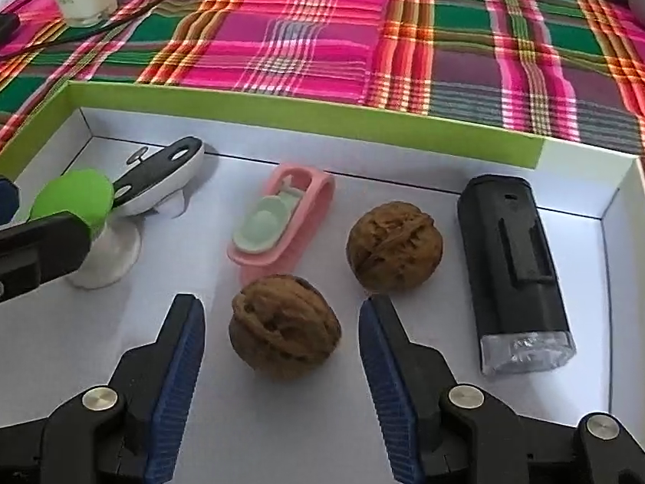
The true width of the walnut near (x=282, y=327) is 2.8cm.
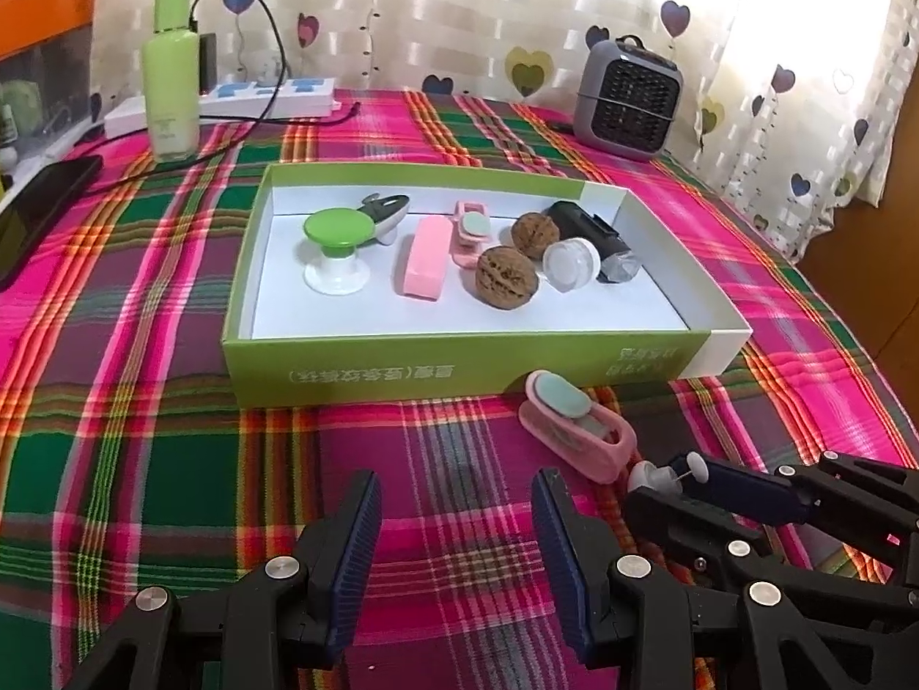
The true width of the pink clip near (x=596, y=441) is 2.4cm.
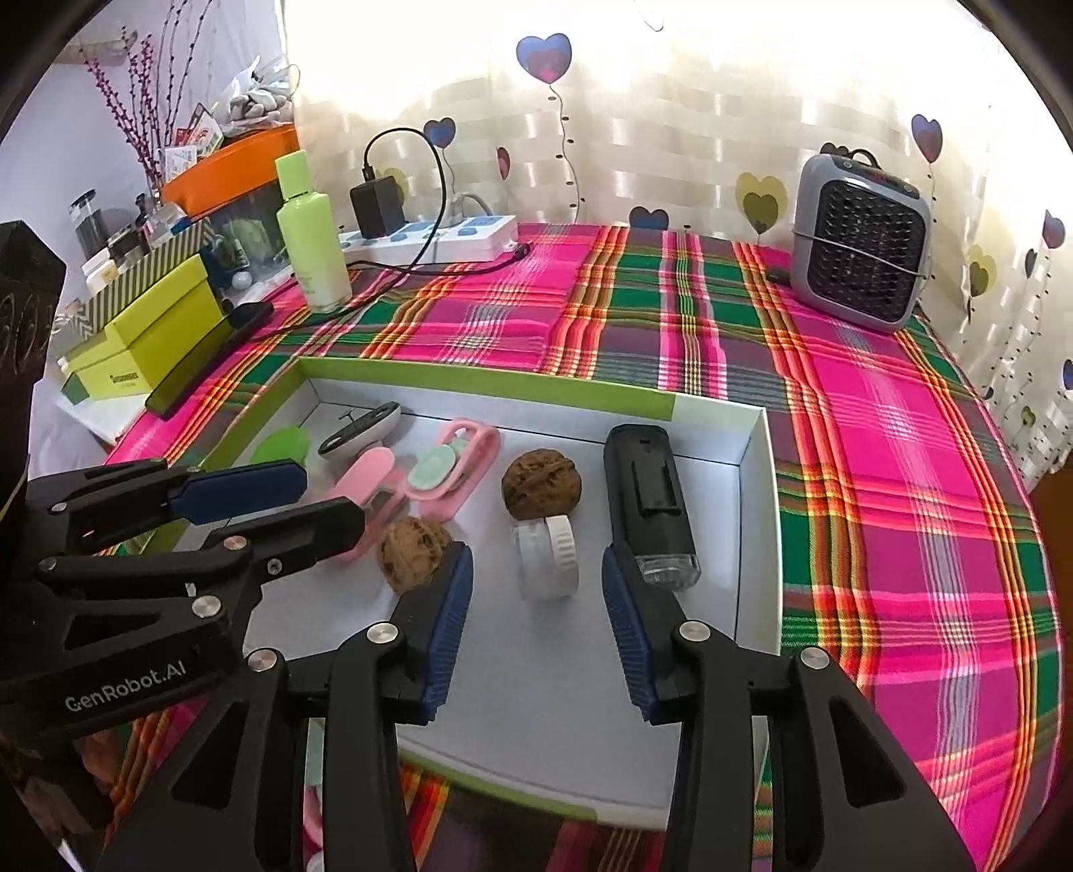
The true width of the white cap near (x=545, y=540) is 1.8cm.
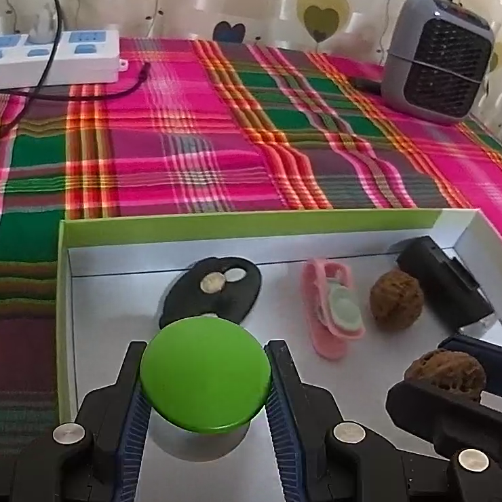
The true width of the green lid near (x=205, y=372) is 3.2cm.
